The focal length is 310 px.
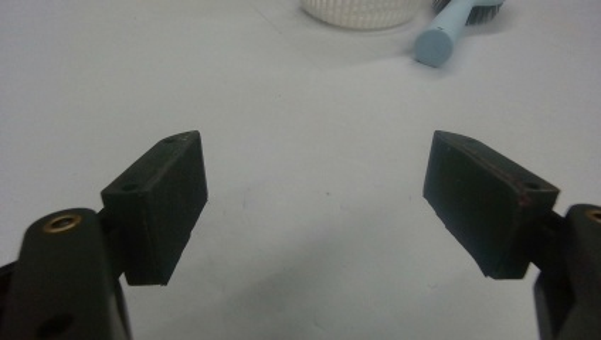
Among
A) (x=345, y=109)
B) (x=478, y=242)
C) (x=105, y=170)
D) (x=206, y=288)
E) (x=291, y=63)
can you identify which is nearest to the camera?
(x=478, y=242)

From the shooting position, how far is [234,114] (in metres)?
0.19

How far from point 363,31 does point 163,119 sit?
0.20 metres

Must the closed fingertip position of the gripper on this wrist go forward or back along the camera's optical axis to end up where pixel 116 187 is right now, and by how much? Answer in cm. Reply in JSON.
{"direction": "back", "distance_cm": 3.6}

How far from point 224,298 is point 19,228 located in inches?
3.69

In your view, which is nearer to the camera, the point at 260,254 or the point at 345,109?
the point at 260,254

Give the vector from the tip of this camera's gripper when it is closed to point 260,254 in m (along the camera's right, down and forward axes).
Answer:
(-0.022, 0.041, 0.024)

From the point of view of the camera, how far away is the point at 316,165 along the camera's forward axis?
16.9 centimetres

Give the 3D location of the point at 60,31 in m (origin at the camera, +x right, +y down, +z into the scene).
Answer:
(-0.190, -0.110, 0.241)

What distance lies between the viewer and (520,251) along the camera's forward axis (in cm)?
7.6

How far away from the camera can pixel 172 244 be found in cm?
8.1

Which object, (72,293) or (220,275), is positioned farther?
(220,275)

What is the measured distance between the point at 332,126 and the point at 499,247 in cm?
12.8

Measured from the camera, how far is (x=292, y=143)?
179 millimetres

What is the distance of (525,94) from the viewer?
0.24m

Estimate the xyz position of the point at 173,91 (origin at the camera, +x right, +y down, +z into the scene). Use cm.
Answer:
(-8.4, -5.2, 20.3)

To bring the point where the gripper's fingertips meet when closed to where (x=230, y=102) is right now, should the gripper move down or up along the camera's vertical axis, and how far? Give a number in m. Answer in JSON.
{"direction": "up", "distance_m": 0.039}

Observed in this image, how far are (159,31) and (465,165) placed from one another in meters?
0.26

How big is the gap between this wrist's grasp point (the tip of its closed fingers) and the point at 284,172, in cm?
5.8

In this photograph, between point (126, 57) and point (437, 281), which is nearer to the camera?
point (437, 281)

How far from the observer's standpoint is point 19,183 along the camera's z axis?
5.65 inches

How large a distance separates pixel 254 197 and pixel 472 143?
97 millimetres

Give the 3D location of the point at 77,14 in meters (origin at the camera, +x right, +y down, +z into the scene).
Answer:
(-0.193, -0.134, 0.263)

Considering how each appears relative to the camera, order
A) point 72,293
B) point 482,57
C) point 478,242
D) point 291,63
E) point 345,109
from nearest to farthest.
point 72,293 → point 478,242 → point 345,109 → point 291,63 → point 482,57

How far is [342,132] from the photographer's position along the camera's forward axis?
0.19 metres

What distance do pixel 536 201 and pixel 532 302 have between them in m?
0.09

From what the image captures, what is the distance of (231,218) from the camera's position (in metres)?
0.14
